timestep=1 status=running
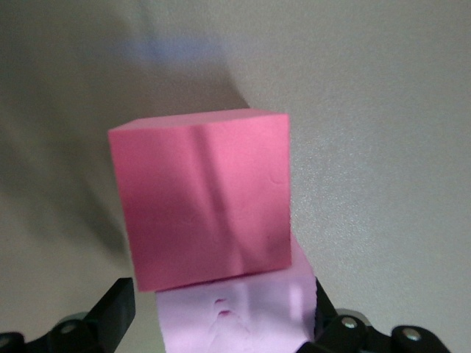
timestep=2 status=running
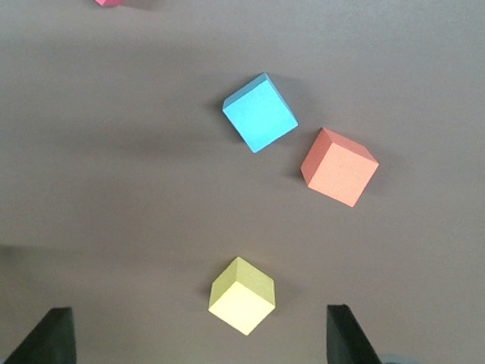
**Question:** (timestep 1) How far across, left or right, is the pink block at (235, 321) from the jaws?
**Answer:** Right 10 millimeters.

